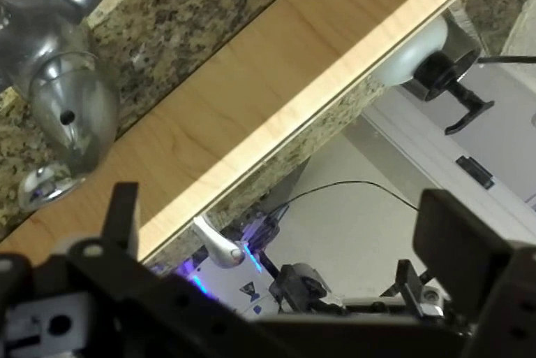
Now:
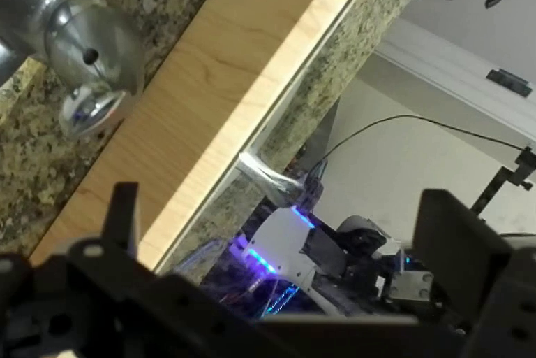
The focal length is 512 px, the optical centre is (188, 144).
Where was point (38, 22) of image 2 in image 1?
[28, 67]
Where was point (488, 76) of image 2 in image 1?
[457, 161]
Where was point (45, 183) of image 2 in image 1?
[2, 203]
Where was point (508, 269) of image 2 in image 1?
on the gripper
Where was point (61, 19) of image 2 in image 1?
[51, 71]
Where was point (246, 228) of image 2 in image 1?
[193, 258]
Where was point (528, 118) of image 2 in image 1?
[484, 209]
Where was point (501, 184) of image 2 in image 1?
hidden
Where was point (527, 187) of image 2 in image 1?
hidden
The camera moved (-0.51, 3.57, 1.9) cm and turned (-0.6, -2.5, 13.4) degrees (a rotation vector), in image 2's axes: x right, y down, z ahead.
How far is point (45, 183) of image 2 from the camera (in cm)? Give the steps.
Same point in image 1: (2, 203)
Lens distortion: small
Corrected for the turn = (2, 203) rotated by (0.6, 2.5, -13.4) degrees = (45, 235)
Disparity in y = 235 - 183 = 52 px
Pixels from centre = 235 - 144 = 91 px
Depth = (focal length · move down - pixels from centre · move ahead) / disparity = (512 · 3.57 - 91 · 1.9) / 52 = (1827.84 - 172.9) / 52 = 1654.94 / 52 = 31.8 cm
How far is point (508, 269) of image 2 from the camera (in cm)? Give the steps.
Same point in image 1: it moves with the camera, so can't triangulate
Depth ≈ 11.0 cm
